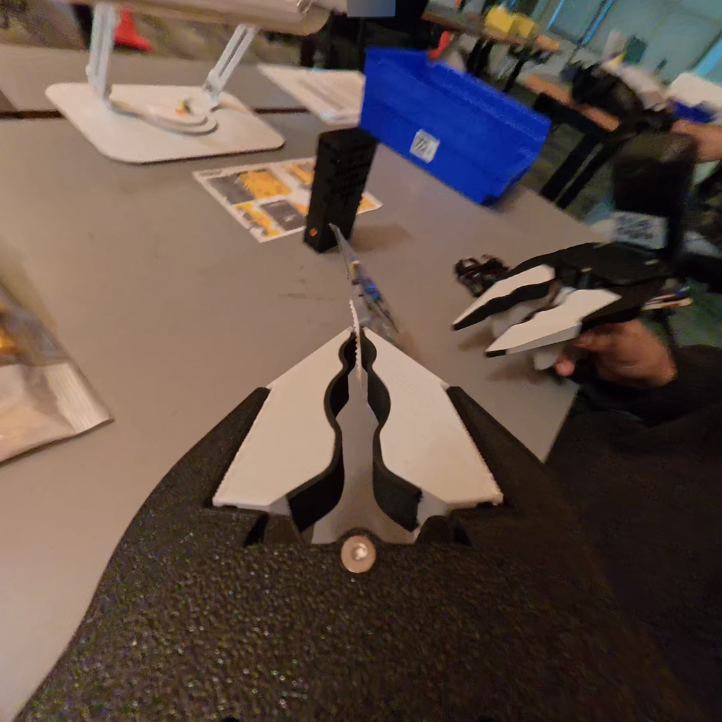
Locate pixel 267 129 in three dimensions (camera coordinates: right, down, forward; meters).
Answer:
(-0.134, -0.334, 0.437)

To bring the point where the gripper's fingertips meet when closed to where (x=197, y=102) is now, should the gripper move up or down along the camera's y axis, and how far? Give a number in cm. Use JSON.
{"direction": "up", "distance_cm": 34.2}

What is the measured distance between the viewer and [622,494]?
233mm

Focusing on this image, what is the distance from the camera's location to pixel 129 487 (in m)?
0.168

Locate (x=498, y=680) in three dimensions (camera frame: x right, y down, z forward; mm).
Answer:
(18, 42, 39)

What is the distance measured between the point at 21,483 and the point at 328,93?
0.748 metres

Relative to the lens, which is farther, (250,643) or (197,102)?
(197,102)

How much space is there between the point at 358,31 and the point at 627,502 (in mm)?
2310

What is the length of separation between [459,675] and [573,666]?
0.016 meters

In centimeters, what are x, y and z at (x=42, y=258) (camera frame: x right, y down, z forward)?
(-24.0, -7.7, 22.8)

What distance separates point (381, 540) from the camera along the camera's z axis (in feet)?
0.619

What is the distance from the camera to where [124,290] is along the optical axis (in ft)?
0.765

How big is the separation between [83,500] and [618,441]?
0.407m

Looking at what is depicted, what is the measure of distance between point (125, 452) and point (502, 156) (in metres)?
0.560

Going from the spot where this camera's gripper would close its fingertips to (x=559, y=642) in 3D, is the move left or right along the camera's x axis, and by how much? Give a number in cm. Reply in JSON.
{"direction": "right", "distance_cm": 2.8}

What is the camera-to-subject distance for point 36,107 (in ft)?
1.060

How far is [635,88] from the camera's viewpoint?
1.164 m

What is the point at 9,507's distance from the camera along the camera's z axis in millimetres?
149

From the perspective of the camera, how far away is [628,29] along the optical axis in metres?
4.464

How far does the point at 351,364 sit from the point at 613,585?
8.87 inches

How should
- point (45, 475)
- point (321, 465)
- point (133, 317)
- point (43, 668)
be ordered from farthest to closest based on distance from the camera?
point (133, 317)
point (45, 475)
point (43, 668)
point (321, 465)

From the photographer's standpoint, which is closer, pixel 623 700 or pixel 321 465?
pixel 623 700

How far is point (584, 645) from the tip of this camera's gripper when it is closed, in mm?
127

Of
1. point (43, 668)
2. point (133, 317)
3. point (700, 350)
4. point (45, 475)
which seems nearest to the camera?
point (43, 668)

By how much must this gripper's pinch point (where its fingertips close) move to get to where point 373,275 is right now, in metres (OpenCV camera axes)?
(0.014, -0.079, 0.178)

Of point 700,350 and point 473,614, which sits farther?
point 700,350

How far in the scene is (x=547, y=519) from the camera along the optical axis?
0.200 ft
